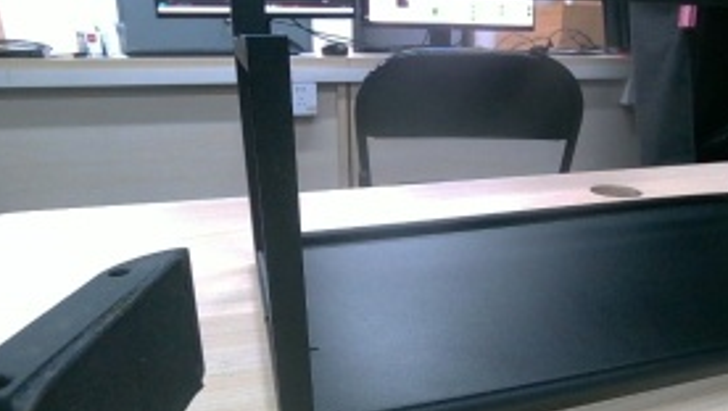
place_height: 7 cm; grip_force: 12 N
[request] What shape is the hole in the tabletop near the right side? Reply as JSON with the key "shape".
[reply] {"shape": "round"}
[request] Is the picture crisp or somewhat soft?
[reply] The picture is somewhat soft and grainy, with little fine detail.
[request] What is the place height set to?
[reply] The place height is set to 7 cm.
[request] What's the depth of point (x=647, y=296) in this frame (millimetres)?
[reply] 297 millimetres
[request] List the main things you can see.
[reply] Table, chair, monitors, black metal frame, wall socket, cables
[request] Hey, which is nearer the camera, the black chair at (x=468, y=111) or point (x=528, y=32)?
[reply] the black chair at (x=468, y=111)
